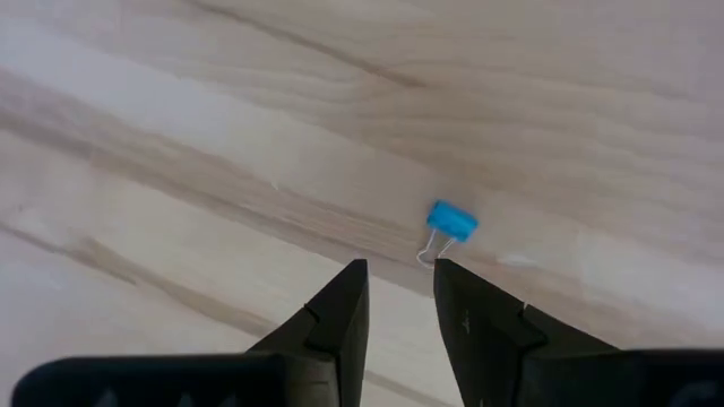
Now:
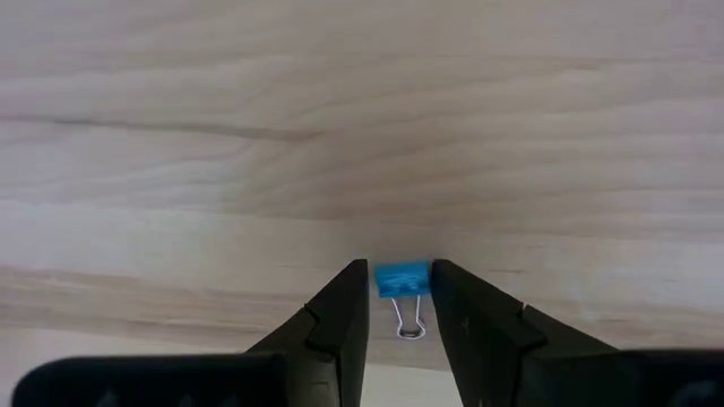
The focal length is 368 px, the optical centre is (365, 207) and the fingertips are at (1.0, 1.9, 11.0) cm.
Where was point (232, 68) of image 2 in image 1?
[373, 11]
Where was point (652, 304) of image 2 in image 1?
[641, 302]
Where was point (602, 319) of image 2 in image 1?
[601, 304]
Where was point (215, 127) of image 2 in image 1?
[342, 54]
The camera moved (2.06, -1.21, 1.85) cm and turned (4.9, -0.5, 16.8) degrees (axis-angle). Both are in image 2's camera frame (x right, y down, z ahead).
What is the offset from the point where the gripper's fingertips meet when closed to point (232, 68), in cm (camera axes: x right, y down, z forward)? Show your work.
Match in image 1: (373, 11)
Lens distortion: small
Without the rotation = (373, 11) rotated by (-4.9, 0.5, -16.8) degrees = (326, 55)
Shift in x = 326 - 232 = 94 px
Pixels from centre = 326 - 365 = -39 px
Depth = (focal length * move right - pixels from centre * move ahead) / shift = (368 * 2.06 - (-39) * 1.85) / 94 = (758.08 - (-72.15)) / 94 = 830.23 / 94 = 8.8 cm
Right of the camera = (x - centre x) * depth / focal length = (232 - 365) * 8.8 / 368 = -3.2 cm
Down from the camera = (y - centre y) * depth / focal length = (68 - 207) * 8.8 / 368 = -3.3 cm
Offset = (right, down, depth) - fingertips = (-3.2, -3.3, 8.8) - (1.0, 1.9, 11.0) = (-4.2, -5.2, -2.2) cm
Between the fingers? no
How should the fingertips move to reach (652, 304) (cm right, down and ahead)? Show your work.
Match in image 1: (641, 302)
Lens distortion: small
Without the rotation = (641, 302) rotated by (-4.9, 0.5, -16.8) degrees = (671, 249)
Shift in y = 249 - 304 = -55 px
Pixels from centre = 249 - 207 = 42 px
Depth = (focal length * move down - pixels from centre * move ahead) / shift = (368 * (-1.21) - 42 * 1.85) / (-55) = (-445.28 - 77.7) / (-55) = -522.98 / (-55) = 9.5 cm
Right of the camera = (x - centre x) * depth / focal length = (652 - 365) * 9.5 / 368 = 7.4 cm
Down from the camera = (y - centre y) * depth / focal length = (304 - 207) * 9.5 / 368 = 2.5 cm
Offset = (right, down, depth) - fingertips = (7.4, 2.5, 9.5) - (1.0, 1.9, 11.0) = (6.4, 0.6, -1.5) cm
Between the fingers? no
